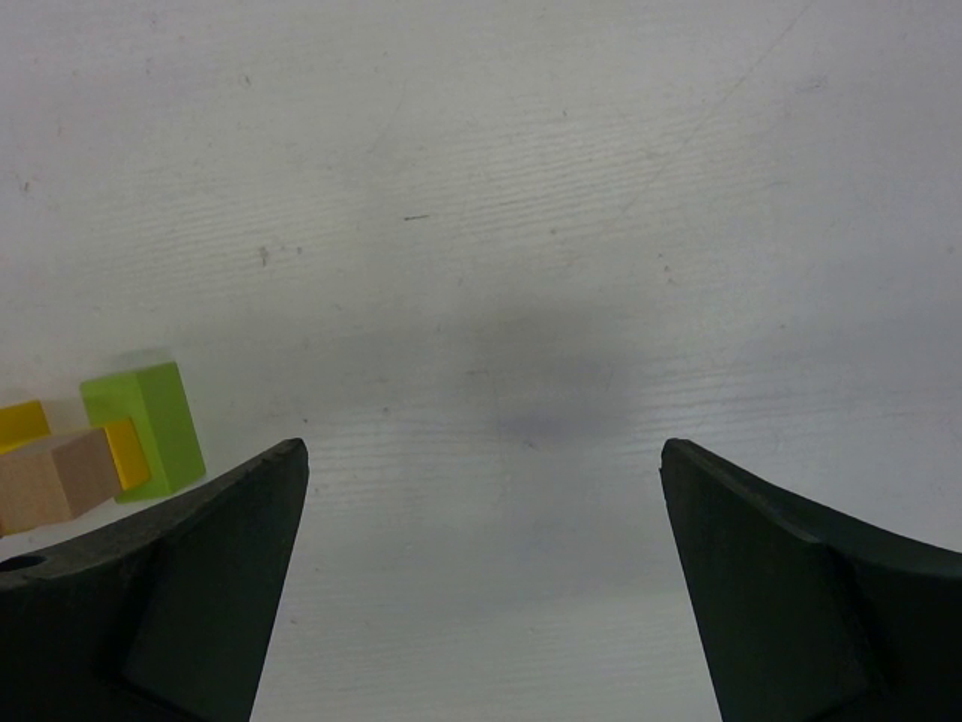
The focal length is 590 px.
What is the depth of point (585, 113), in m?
0.210
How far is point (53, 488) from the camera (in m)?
0.188
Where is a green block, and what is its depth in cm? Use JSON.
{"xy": [148, 394], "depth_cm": 22.1}
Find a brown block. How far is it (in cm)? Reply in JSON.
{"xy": [54, 477], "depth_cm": 18.8}
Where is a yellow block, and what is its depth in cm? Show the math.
Location: (122, 435)
Edges: (117, 420), (137, 485)
Span in pixels = sqrt((137 - 117)^2 + (485 - 420)^2) = 68 px
True span ≈ 2.5 cm
Depth = focal length * true span / span in pixels = 590 * 2.5 / 68 = 21.7 cm
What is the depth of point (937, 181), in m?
0.204
